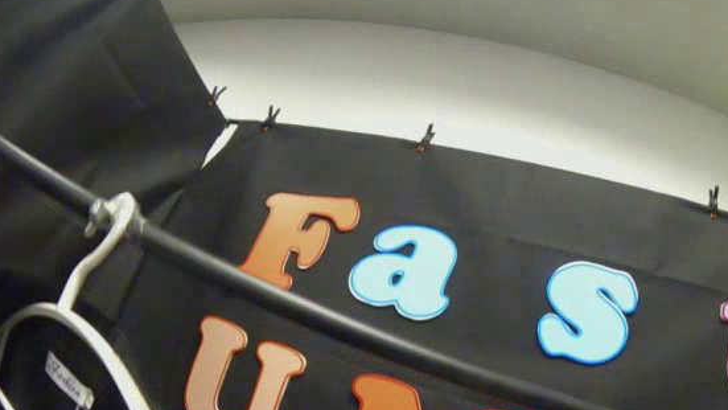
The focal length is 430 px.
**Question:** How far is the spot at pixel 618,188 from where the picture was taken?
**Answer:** 35.5 inches

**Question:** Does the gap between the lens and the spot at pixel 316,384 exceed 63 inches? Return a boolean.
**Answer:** False

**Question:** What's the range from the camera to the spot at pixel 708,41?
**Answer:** 56.6 inches

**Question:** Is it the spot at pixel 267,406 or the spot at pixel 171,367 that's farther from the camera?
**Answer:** The spot at pixel 171,367

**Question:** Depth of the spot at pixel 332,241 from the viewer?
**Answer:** 42.6 inches

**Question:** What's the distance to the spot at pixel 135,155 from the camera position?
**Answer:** 47.3 inches

